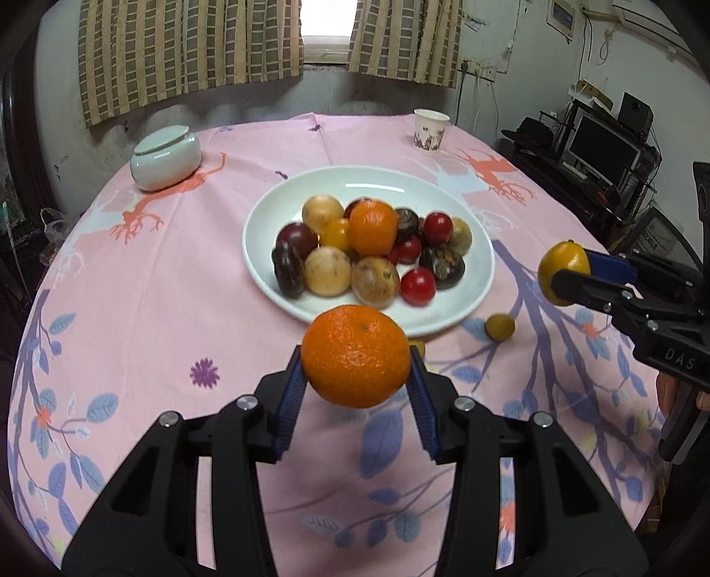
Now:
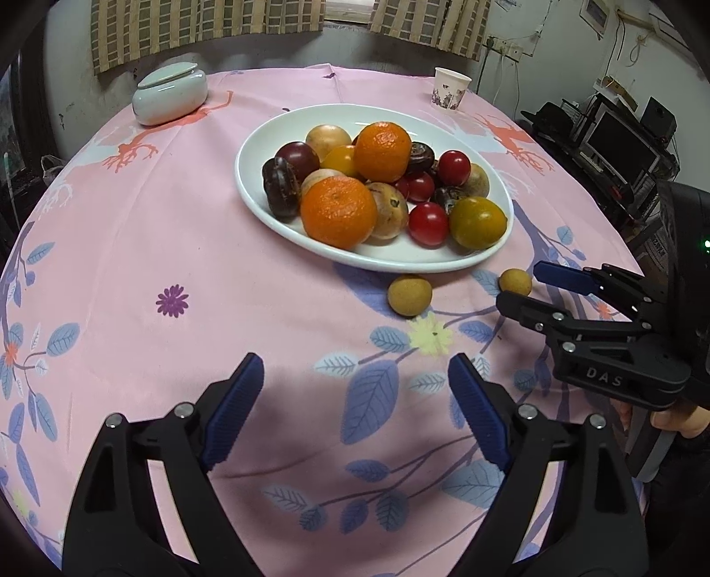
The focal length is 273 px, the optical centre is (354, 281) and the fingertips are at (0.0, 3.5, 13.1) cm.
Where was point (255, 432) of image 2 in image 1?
[293, 474]
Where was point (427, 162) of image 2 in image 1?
[413, 228]
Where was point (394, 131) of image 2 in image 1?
[381, 209]
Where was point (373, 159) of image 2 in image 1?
[365, 237]
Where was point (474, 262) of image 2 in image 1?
[461, 317]
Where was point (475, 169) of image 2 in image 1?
[457, 224]
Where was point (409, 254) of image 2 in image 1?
[403, 316]
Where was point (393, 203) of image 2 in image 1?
[386, 275]
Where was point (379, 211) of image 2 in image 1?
[375, 286]
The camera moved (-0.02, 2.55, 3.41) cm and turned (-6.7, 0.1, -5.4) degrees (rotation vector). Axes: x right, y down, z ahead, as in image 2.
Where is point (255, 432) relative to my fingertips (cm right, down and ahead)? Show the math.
In image 1: (293, 474)
Lens distortion: too large to triangulate
Estimated depth ≈ 12.0 cm
Right of the camera ≈ -5.2 cm
Down from the camera ≈ 7.9 cm
Offset = (right, down, depth) - fingertips = (-5.2, 7.9, 12.0) - (0.0, 3.5, 13.1) = (-5.2, 4.4, -1.1) cm
Between the fingers? no
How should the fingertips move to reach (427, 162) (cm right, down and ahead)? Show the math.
In image 1: (413, 228)
Lens distortion: too large to triangulate
Estimated depth ≈ 20.2 cm
Right of the camera ≈ 5.9 cm
Down from the camera ≈ -9.8 cm
Offset = (right, down, depth) - fingertips = (5.9, -9.8, 20.2) - (0.0, 3.5, 13.1) = (5.9, -13.3, 7.1) cm
Between the fingers? no
